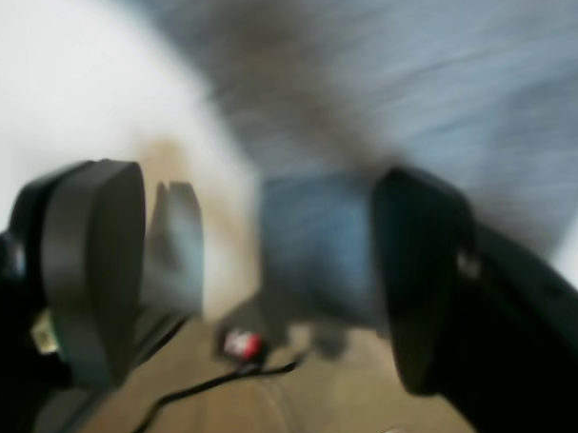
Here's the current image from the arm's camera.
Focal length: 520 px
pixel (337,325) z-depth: 6.6 inches
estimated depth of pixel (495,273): 3.1 inches
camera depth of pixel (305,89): 5.8 inches
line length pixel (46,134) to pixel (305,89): 3.3 inches
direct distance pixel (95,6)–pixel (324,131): 2.9 inches
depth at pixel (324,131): 5.9 inches
